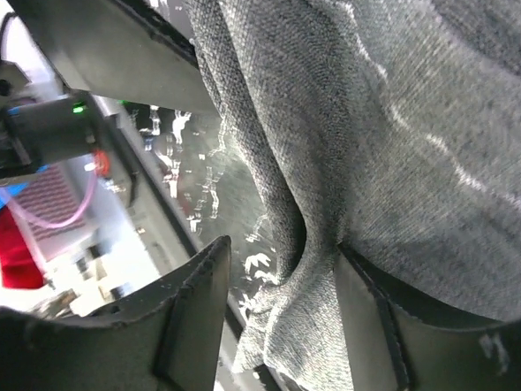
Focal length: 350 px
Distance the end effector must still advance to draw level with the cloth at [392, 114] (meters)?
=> ~0.007 meters
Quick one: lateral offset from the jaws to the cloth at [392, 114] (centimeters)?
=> right 3.5 centimeters
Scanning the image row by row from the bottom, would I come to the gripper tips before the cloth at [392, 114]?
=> yes
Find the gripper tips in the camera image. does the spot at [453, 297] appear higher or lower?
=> lower
